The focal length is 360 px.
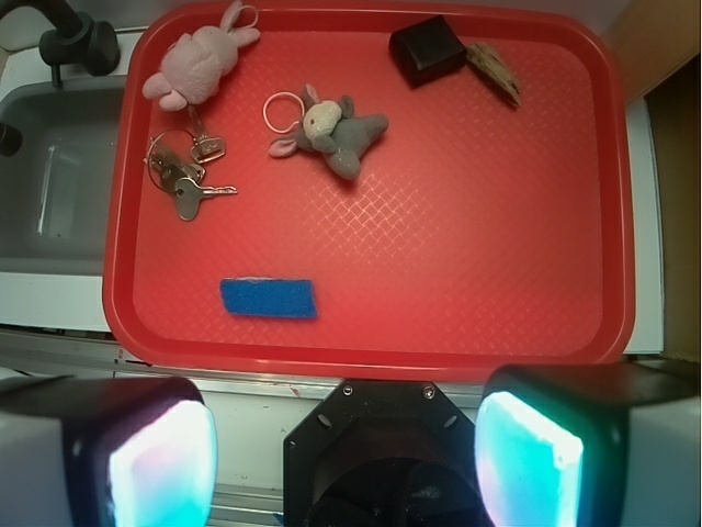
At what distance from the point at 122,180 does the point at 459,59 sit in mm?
289

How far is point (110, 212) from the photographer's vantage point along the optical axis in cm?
28.1

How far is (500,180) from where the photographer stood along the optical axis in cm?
28.9

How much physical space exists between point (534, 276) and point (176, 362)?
0.949 ft

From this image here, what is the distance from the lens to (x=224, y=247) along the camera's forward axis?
0.947 feet

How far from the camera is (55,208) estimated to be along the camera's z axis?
1.027ft

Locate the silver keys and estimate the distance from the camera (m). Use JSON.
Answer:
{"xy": [180, 176], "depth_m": 0.291}

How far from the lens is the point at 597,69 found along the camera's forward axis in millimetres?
290

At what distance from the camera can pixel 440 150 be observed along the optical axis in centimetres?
29.2

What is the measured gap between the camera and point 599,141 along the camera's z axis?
0.288 metres

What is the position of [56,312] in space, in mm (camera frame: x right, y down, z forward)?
(-237, 37, 294)

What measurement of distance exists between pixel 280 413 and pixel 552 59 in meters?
0.376

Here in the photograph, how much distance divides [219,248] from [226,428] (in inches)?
5.61

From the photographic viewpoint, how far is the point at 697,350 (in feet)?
0.816

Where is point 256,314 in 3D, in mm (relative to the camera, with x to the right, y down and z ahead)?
(-58, 34, 270)
